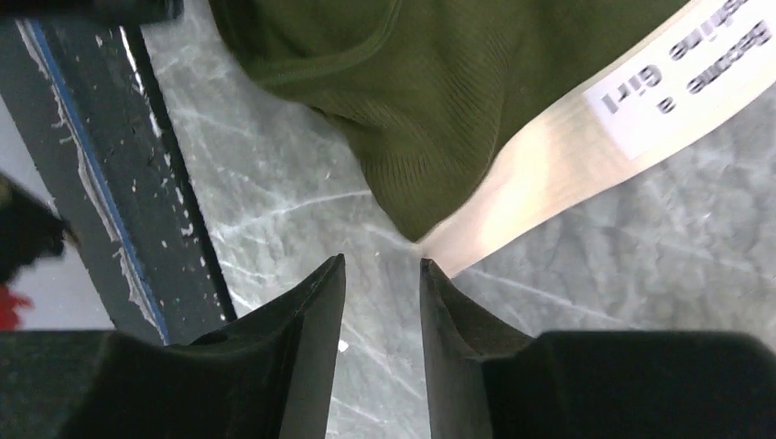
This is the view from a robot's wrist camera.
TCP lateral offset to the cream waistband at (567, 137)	right 7.0 centimeters
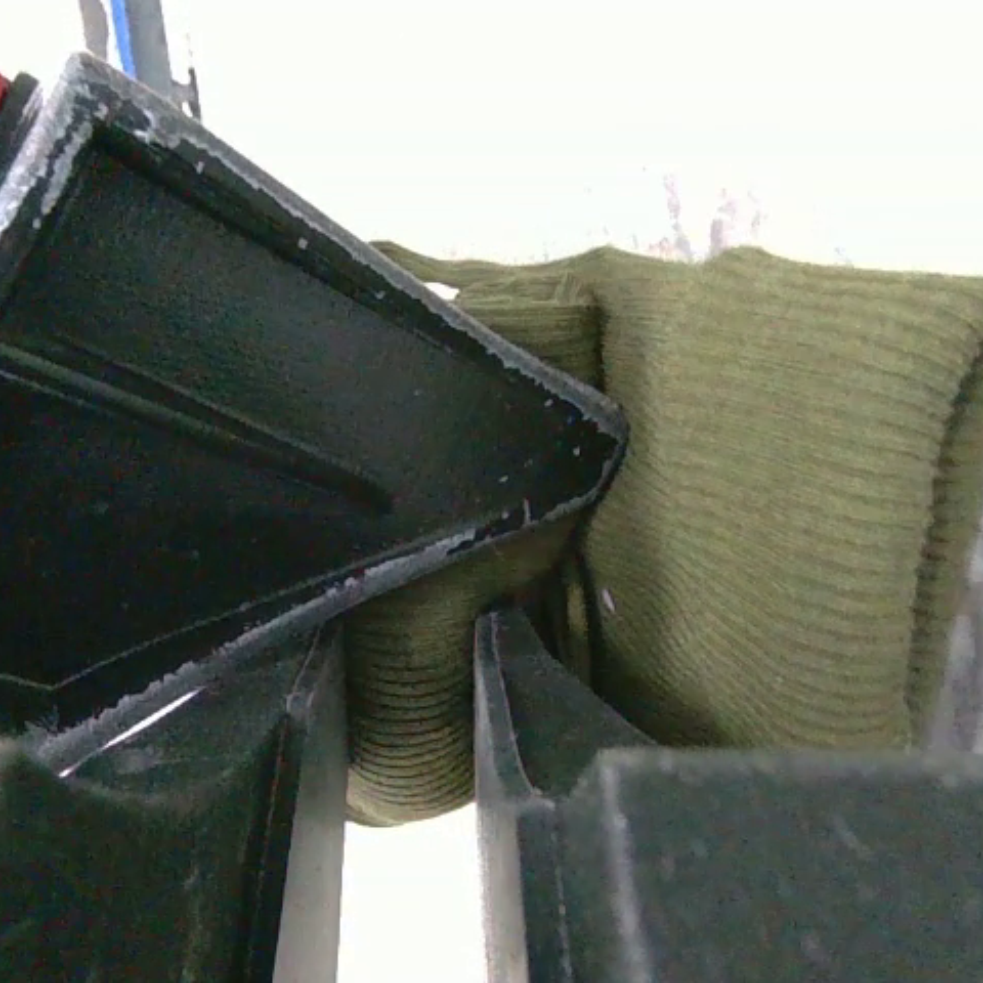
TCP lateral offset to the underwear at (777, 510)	right 4.2 centimeters
